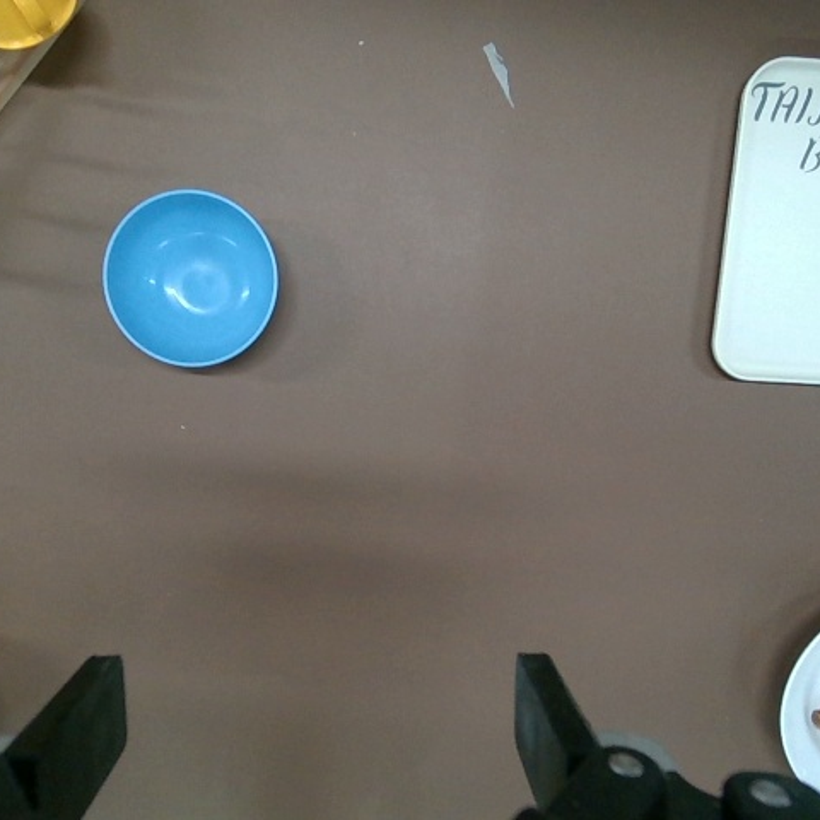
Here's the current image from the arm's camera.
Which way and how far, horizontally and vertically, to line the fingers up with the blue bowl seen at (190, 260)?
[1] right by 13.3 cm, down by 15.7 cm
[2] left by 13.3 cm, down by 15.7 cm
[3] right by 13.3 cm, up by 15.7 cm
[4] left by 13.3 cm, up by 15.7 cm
4

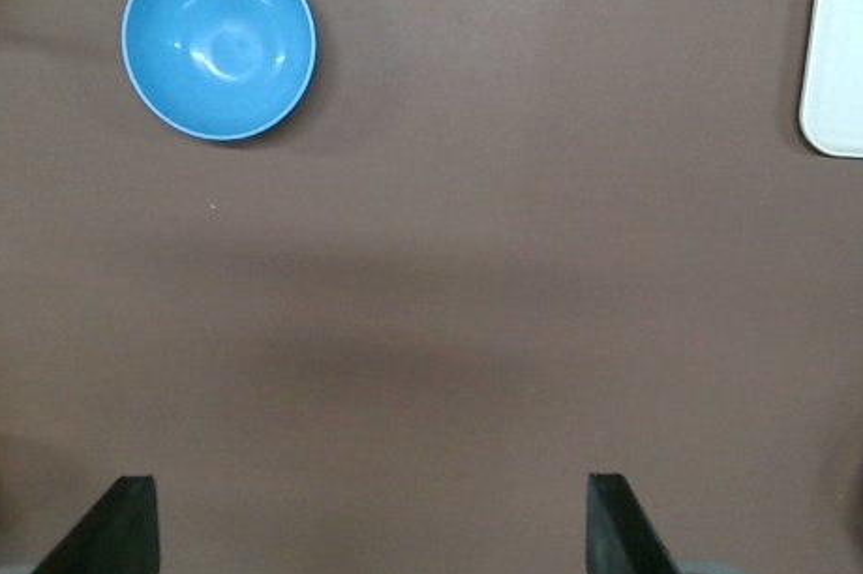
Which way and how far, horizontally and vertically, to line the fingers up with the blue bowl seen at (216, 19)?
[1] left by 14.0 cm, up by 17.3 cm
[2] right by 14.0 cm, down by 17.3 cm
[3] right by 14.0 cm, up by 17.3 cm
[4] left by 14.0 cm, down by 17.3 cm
1

